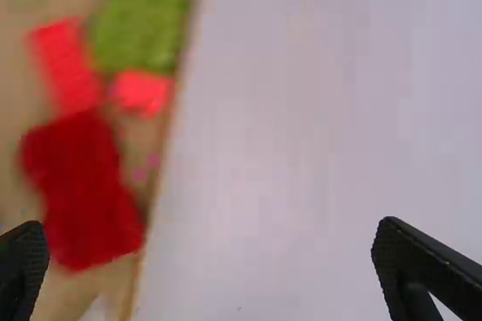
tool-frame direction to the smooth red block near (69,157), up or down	Down
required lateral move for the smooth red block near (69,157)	Left
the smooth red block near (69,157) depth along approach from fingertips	0.12 m
